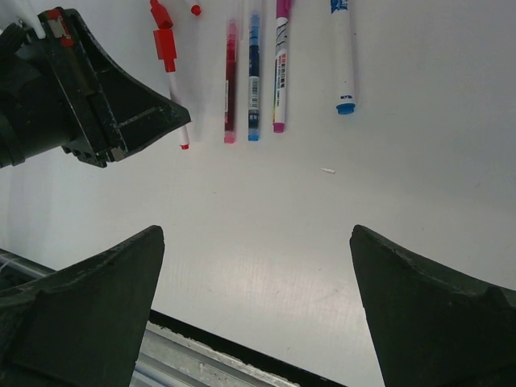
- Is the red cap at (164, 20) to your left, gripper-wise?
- Yes.
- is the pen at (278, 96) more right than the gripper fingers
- Yes.
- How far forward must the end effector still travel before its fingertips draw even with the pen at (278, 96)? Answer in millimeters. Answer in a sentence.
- Counting only the direction the gripper points, the pen at (278, 96) is ahead of the jaw tips by 157 mm.
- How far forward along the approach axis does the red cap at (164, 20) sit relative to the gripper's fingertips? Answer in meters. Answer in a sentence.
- The axial distance from the jaws to the red cap at (164, 20) is 0.260 m.
